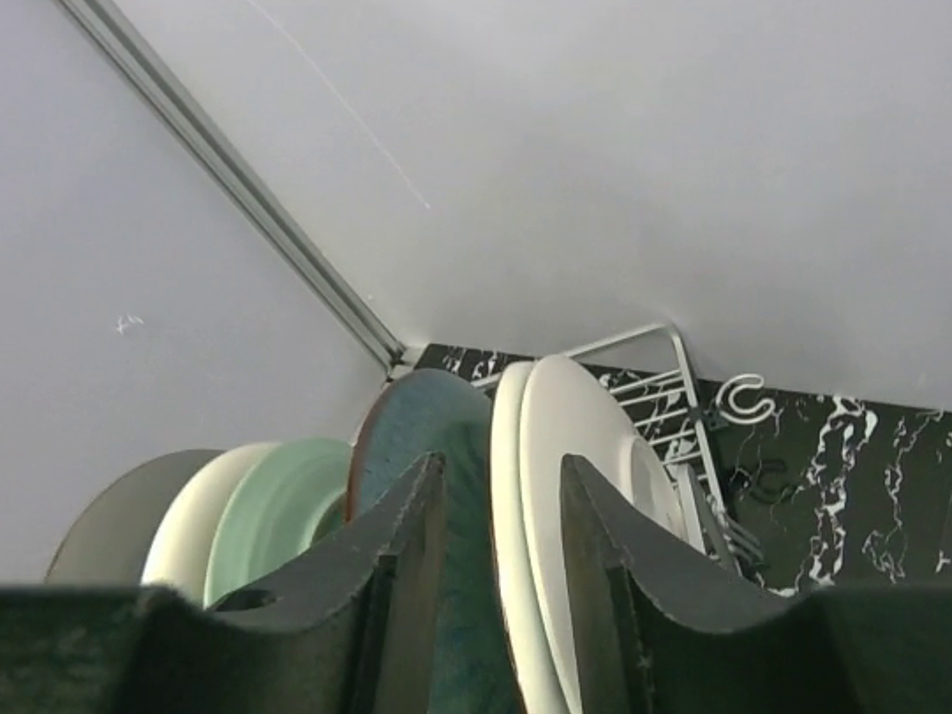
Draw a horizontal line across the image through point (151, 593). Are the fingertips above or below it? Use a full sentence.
In the image, the fingertips are above point (151, 593).
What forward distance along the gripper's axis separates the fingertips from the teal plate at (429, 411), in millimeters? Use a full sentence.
Projected onto the approach axis, the distance from the fingertips to the teal plate at (429, 411) comes to 94 mm.
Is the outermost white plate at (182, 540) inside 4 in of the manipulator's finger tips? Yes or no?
no
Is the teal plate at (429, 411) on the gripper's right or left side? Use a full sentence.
Relative to the gripper, the teal plate at (429, 411) is on the left.
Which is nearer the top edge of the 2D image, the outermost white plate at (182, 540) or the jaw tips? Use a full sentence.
The jaw tips are closer to the top edge than the outermost white plate at (182, 540).
